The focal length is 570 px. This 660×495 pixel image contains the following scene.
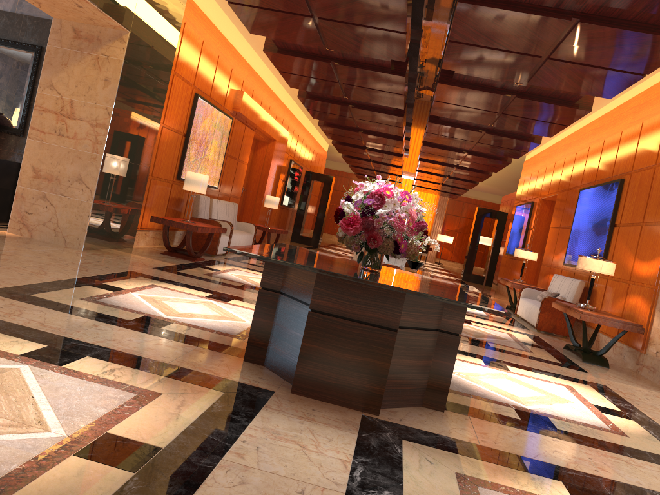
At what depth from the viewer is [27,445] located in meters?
2.04

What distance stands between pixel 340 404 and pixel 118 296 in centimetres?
247

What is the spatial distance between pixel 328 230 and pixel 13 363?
2839cm

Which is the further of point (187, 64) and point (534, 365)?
point (187, 64)

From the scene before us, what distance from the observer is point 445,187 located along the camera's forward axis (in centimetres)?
2305

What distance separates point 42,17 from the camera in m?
8.29

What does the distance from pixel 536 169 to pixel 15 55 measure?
40.3ft

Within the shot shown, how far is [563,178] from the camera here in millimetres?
12200

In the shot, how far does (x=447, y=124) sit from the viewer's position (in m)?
11.1

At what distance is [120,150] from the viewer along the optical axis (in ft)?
24.1

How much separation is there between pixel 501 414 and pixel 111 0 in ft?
19.2

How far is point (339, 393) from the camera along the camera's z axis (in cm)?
324

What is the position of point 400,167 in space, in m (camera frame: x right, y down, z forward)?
(2.44, -1.99, 19.78)

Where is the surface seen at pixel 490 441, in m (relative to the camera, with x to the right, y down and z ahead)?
(0.90, 1.21, 3.19)

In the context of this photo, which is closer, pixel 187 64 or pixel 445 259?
pixel 187 64

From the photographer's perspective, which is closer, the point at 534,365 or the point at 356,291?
the point at 356,291

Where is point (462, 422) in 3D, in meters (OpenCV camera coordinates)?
(0.80, 1.19, 3.44)

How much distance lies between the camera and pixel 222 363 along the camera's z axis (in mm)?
3558

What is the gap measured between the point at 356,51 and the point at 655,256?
4.60 m

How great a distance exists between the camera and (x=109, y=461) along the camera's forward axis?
6.75 ft

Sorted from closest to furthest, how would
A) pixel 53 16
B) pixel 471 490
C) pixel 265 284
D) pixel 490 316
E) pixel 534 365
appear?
pixel 471 490
pixel 265 284
pixel 534 365
pixel 53 16
pixel 490 316

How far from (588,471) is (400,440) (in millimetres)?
1064

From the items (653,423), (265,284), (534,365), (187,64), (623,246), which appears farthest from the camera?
(187,64)
